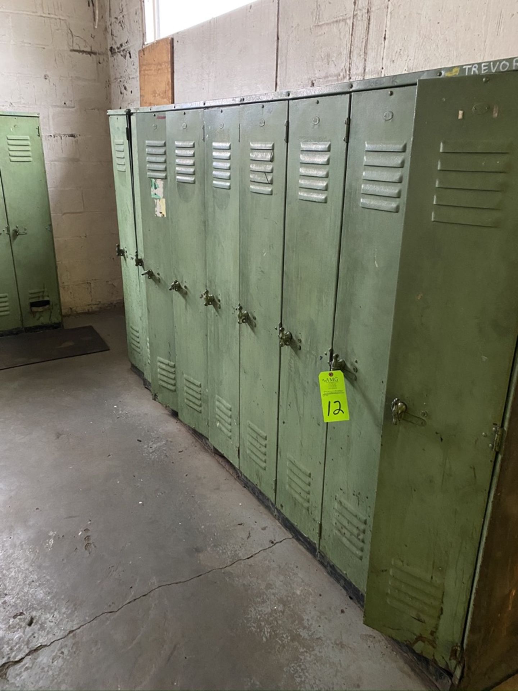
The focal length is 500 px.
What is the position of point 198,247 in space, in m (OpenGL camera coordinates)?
(-0.31, 0.51, -2.61)

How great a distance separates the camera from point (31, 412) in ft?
10.9

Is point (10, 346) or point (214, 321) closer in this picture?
point (214, 321)

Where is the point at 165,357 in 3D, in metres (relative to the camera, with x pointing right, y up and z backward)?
(-0.59, -0.08, -3.18)

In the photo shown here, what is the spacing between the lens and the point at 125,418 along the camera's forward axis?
3293 mm

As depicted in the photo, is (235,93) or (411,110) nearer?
(411,110)

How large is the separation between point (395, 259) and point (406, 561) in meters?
0.97

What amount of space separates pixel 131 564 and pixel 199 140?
6.44 ft

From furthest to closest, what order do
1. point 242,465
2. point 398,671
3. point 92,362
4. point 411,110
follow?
point 92,362, point 242,465, point 398,671, point 411,110

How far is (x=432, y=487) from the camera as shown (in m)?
1.49

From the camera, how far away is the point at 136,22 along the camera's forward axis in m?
4.05

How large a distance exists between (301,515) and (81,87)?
442 cm

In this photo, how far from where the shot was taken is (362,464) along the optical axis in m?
1.83

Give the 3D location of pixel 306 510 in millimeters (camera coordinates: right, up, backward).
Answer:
(206, -713, -2170)

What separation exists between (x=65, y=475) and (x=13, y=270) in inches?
94.2

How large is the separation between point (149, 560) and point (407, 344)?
4.87 feet

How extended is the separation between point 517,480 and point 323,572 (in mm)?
1050

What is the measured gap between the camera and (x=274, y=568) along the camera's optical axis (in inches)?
84.1

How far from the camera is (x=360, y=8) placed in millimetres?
2076

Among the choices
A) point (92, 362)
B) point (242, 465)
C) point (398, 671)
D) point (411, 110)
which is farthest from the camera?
point (92, 362)

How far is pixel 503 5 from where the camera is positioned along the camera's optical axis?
5.18 feet

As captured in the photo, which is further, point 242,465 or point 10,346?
point 10,346

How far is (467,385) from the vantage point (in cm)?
134
